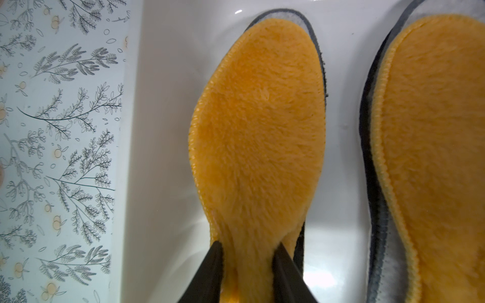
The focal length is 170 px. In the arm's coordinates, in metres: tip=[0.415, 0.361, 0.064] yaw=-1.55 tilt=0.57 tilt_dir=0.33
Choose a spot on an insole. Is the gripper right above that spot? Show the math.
Insole: pixel (428, 102)
Where the gripper would land: (245, 249)
Offset right in the image ≈ 0.102 m
Offset up in the image ≈ 0.078 m
Image right, in the arm's axes = (cos(yaw), sin(yaw)) = (cos(-1.55), sin(-1.55)) = (0.021, -1.000)
Image up, in the arm's axes = (-sin(yaw), cos(yaw)) = (1.000, 0.021)
Move = offset right · image right + offset up · image up = 0.102 · (0.021, -1.000) + 0.078 · (1.000, 0.021) = (0.080, -0.100) m
Target = tip + move = (0.415, 0.361) + (0.080, -0.100) = (0.495, 0.261) m
Length of the move = √(0.080² + (-0.100)²) = 0.128 m
Lined up (within 0.02 m)? 0.128 ≥ 0.02, so no
